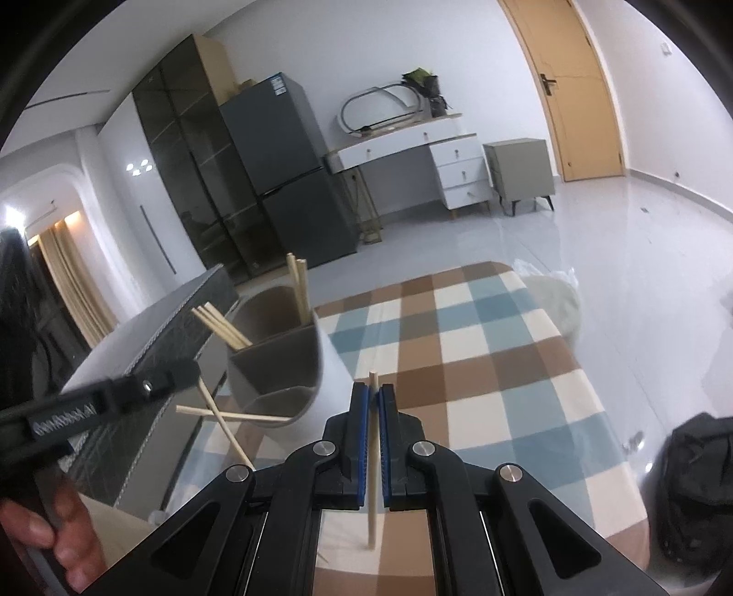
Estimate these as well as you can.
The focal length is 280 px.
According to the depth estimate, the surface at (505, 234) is 1.42m from the camera.
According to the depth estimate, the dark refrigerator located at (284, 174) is 1.61m from the camera.
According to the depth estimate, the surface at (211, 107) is 1.38m from the camera.
